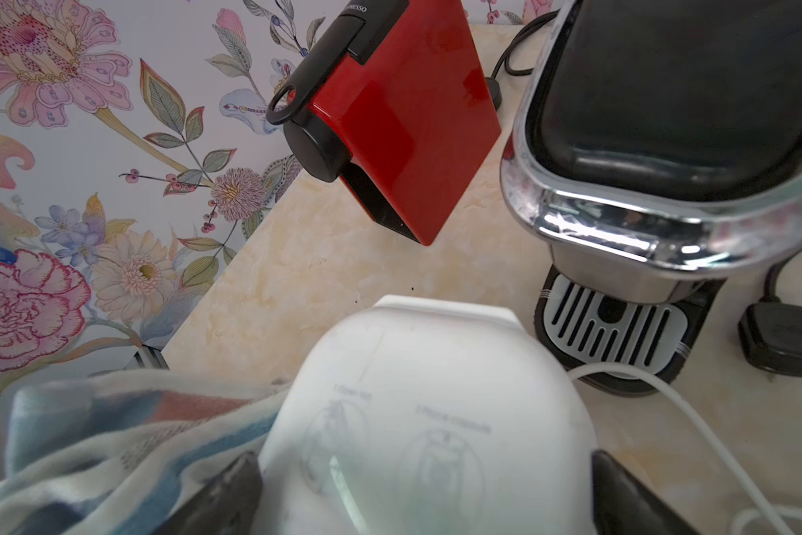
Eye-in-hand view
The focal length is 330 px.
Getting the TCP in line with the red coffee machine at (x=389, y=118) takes 34 mm left and 79 mm up.
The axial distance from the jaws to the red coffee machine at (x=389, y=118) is 274 mm.
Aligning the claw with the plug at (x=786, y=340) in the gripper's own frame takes 242 mm right and 42 mm down.
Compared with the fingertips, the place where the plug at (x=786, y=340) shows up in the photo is higher.
